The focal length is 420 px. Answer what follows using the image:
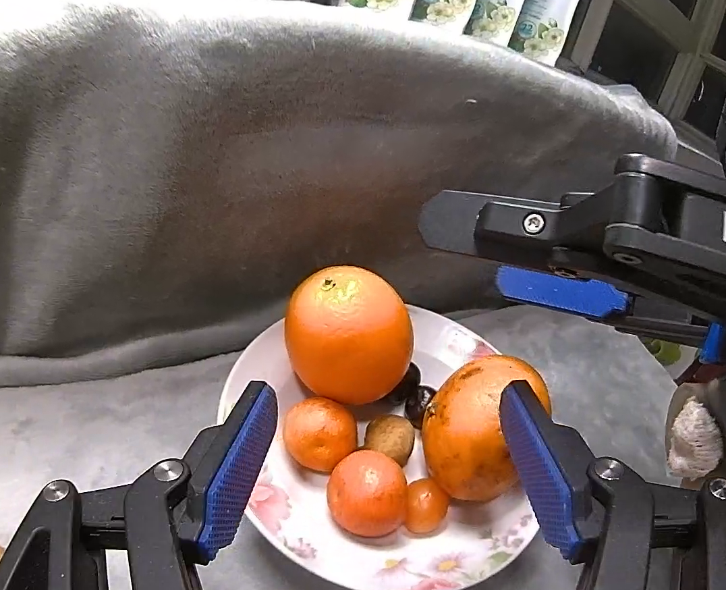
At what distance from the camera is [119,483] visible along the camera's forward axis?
0.550ft

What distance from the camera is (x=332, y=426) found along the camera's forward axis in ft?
0.613

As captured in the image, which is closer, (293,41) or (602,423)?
(293,41)

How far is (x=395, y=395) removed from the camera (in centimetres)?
23.0

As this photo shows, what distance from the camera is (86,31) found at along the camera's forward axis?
0.365 ft

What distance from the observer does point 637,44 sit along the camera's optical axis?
3.556 feet

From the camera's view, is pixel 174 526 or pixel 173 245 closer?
pixel 174 526

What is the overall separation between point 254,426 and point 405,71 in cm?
16.6

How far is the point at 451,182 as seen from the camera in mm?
232

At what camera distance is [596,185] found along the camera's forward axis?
11.21 inches

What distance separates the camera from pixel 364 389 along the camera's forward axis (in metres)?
0.194

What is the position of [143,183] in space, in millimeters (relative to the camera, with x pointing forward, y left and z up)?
(155, 94, 46)

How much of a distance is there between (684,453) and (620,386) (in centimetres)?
23.4

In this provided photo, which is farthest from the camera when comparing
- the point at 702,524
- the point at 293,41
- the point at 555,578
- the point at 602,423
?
the point at 602,423

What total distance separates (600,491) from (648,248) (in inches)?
1.93

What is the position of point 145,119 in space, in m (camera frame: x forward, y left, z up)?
(0.138, 0.088, 0.069)

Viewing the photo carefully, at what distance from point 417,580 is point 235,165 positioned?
0.641 ft

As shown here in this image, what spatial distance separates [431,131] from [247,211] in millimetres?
103

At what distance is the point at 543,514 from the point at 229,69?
0.592 ft

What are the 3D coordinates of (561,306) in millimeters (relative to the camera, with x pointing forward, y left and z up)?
(163, -85, -5)

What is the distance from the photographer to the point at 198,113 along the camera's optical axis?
14.6cm

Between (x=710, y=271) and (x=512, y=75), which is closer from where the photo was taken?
(x=710, y=271)

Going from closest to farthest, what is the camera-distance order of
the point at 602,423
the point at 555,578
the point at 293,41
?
the point at 293,41, the point at 555,578, the point at 602,423
